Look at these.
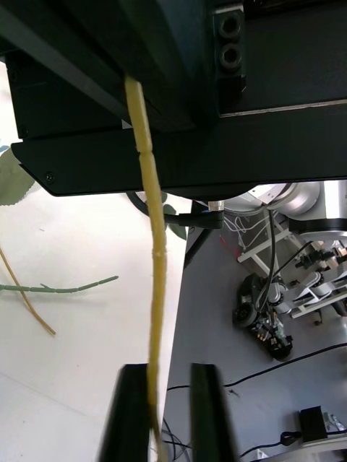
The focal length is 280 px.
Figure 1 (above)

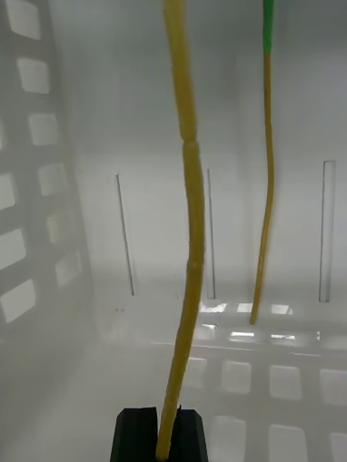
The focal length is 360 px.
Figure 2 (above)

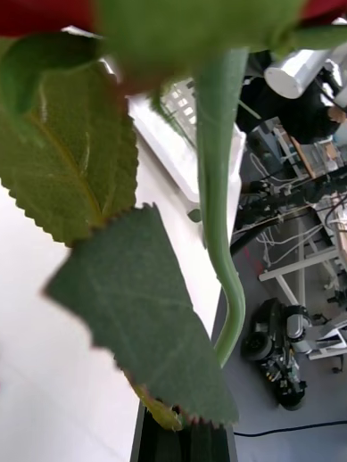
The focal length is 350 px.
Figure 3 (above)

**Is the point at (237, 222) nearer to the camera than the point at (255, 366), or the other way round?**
The point at (237, 222)

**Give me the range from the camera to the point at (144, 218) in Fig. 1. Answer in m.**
~0.647 metres

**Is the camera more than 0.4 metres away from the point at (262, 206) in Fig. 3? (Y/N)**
Y

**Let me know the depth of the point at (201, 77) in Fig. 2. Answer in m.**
~0.174 metres

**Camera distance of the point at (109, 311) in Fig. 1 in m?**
~0.436 metres

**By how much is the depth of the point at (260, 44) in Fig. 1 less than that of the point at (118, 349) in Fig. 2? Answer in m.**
0.144 metres

